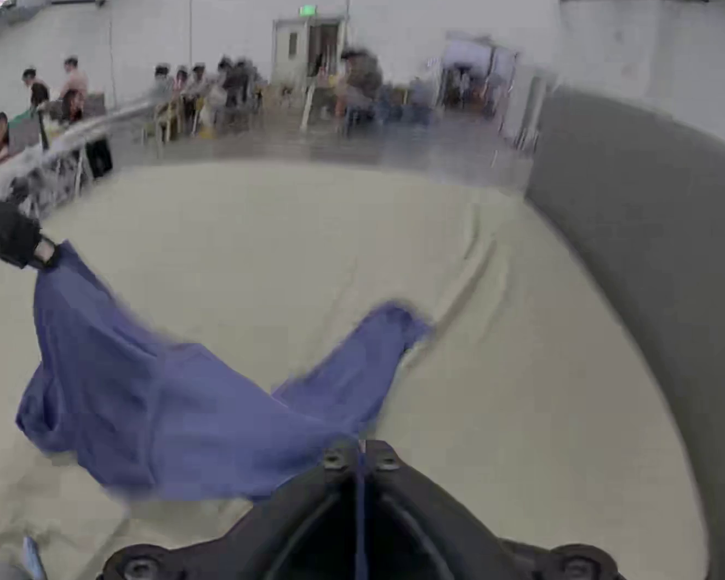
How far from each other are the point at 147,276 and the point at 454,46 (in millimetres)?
6985

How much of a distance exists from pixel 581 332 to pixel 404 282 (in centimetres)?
45.7

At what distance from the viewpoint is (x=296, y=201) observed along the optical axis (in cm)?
111.0

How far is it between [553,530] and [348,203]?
1110 mm

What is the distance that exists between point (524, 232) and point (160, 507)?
1.314 m

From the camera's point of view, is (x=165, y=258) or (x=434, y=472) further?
(x=165, y=258)

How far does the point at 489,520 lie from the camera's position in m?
0.315

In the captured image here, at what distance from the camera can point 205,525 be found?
0.962 ft

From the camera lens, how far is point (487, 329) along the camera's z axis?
622 mm

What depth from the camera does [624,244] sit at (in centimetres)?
58.9

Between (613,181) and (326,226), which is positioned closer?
(613,181)

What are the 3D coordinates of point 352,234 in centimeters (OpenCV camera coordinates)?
(-3.1, -16.5, 91.5)

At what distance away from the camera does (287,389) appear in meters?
0.467

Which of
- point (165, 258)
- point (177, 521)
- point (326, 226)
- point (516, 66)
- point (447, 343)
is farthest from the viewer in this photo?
point (516, 66)

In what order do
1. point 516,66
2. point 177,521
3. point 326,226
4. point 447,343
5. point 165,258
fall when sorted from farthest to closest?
1. point 516,66
2. point 326,226
3. point 165,258
4. point 447,343
5. point 177,521

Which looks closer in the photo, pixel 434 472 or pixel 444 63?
pixel 434 472

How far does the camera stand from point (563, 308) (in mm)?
709

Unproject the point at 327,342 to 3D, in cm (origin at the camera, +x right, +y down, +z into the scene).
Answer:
(-6.3, 9.5, 55.8)

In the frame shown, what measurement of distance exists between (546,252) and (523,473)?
2.703 feet

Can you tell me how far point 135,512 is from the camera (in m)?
0.281

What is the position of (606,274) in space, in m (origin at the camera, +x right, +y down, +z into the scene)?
(0.636, -0.050, 0.655)

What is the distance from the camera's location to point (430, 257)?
33.26 inches

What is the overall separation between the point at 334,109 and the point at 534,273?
382.4 cm
